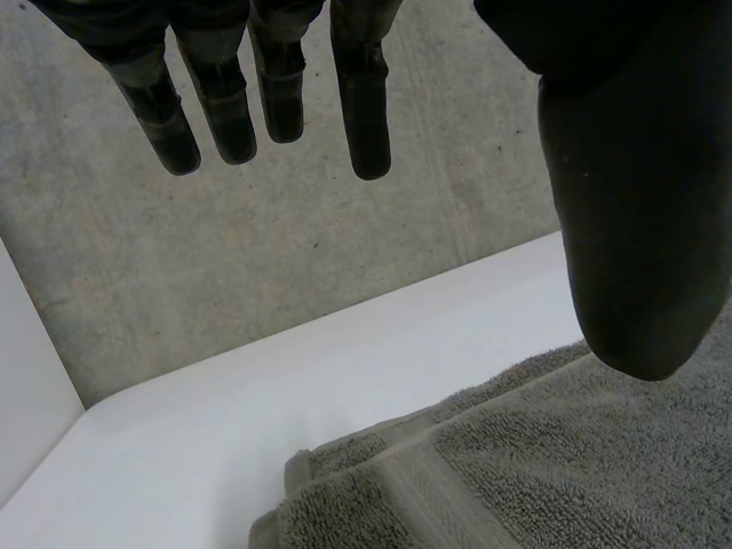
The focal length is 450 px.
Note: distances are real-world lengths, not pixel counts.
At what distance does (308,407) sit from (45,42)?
52.5 centimetres

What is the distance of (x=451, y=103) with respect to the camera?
644 millimetres

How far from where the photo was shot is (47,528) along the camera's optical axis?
0.315m

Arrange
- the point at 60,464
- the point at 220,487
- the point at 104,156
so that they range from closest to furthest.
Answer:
the point at 220,487 → the point at 60,464 → the point at 104,156

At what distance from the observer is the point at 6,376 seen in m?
0.449

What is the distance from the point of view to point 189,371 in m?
0.582

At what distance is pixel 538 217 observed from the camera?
70.4cm

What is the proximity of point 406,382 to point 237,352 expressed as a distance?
0.308 metres

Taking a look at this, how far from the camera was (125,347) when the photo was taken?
588 mm

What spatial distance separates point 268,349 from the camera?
1.861 ft

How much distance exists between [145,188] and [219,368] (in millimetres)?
248

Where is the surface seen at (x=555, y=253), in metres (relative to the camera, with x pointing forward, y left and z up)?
(0.597, -0.251, 0.033)

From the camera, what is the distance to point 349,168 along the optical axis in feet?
2.047

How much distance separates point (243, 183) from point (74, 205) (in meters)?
0.205

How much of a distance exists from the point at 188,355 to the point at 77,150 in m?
0.291

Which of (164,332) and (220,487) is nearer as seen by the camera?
(220,487)

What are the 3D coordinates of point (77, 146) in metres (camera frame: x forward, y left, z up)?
(0.543, 0.354, 0.161)

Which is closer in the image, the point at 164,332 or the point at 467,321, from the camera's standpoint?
the point at 467,321

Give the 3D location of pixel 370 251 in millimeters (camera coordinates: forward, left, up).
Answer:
(649, -4, 39)

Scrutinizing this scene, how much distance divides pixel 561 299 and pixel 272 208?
378 millimetres

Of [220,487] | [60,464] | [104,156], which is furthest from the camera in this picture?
[104,156]

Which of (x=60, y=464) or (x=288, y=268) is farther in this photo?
(x=288, y=268)

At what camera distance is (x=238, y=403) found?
0.427 meters
